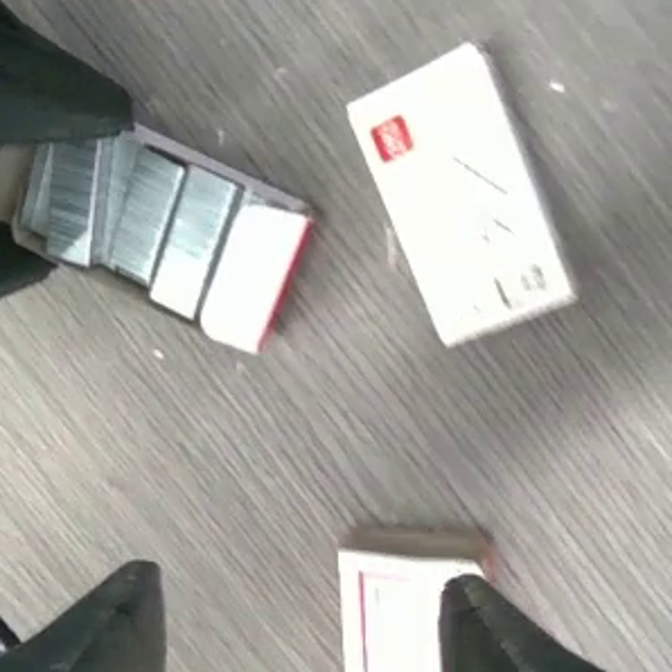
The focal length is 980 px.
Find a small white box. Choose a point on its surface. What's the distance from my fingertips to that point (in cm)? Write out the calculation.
Where the fingertips would meet: pixel (297, 593), depth ≈ 14.9 cm
Small white box: pixel (431, 122), depth ≈ 20.3 cm
Forward = object depth - fingertip depth = 20.3 - 14.9 = 5.4 cm
Right of the fingertips ≈ 2.7 cm
Down from the fingertips ≈ -9.1 cm
Total distance = √(forward² + right² + down²) = √(5.4² + 2.7² + (-9.1)²) = 10.9 cm
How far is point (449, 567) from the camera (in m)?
0.241
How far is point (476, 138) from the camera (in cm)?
20.2
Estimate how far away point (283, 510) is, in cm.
26.8
